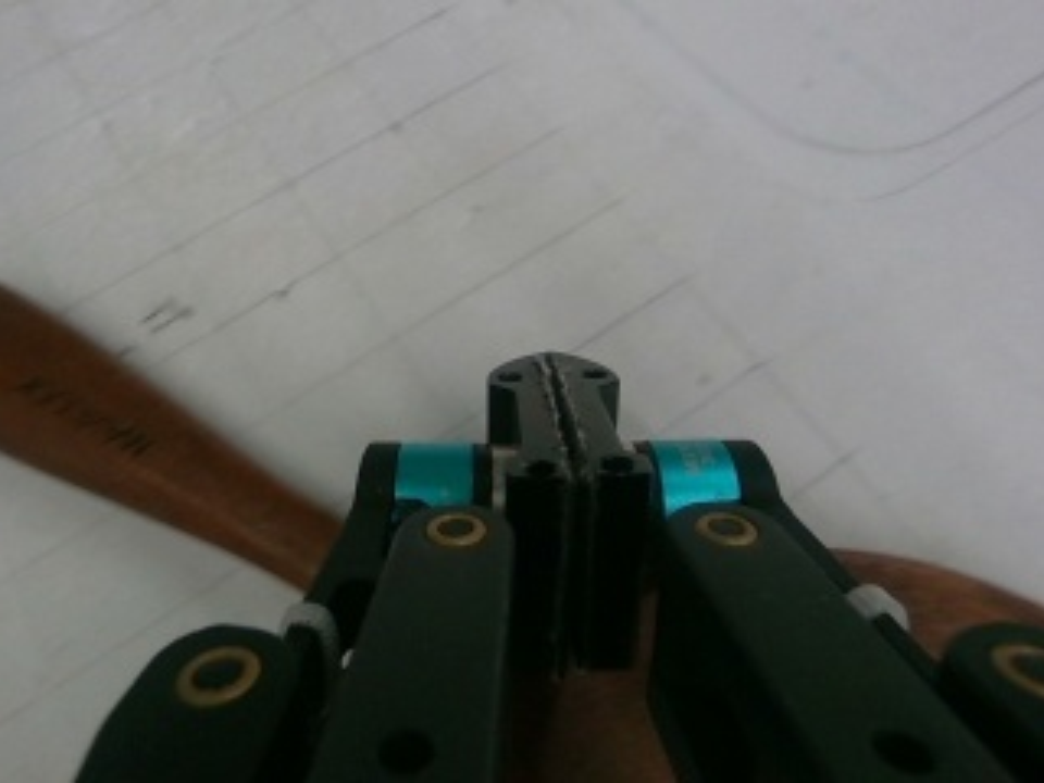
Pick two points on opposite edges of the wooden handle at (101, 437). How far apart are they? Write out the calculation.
Physical size: about 1.9 cm
Edges: (74, 482), (136, 379)
Apparent size = sqrt((136 - 74)^2 + (482 - 379)^2) = 120 px
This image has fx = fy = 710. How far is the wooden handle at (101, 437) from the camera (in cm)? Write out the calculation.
Distance = focal length * physical size / apparent size = 710 * 1.9 / 120 = 11.2 cm
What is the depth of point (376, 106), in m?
0.140
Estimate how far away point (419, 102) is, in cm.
13.9
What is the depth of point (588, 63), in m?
0.141
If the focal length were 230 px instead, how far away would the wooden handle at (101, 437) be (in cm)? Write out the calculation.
Distance = focal length * physical size / apparent size = 230 * 1.9 / 120 = 3.6 cm
